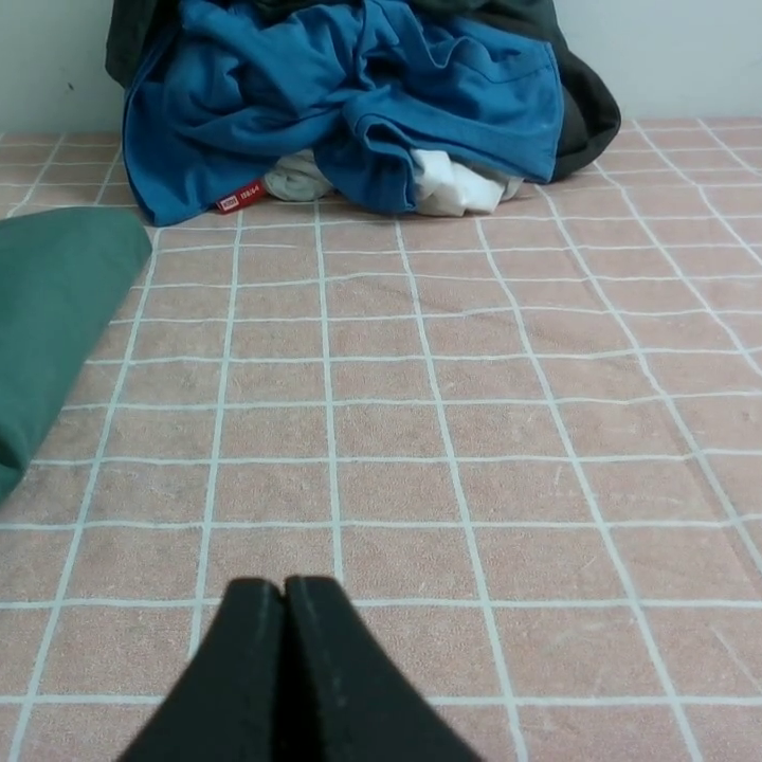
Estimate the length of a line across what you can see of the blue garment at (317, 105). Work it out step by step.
Physical size: about 27.1 cm
Opposite edges: (125, 115), (562, 94)
Size in the image = sqrt((562 - 125)^2 + (115 - 94)^2) = 438 px
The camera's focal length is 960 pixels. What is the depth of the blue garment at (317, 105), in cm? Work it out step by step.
Distance = focal length * physical size / size in the image = 960 * 27.1 / 438 = 59.4 cm
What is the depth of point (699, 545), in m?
0.350
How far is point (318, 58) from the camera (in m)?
0.571
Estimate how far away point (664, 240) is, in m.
0.558
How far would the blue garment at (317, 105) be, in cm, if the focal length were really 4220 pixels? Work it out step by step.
Distance = focal length * physical size / size in the image = 4220 * 27.1 / 438 = 261.1 cm
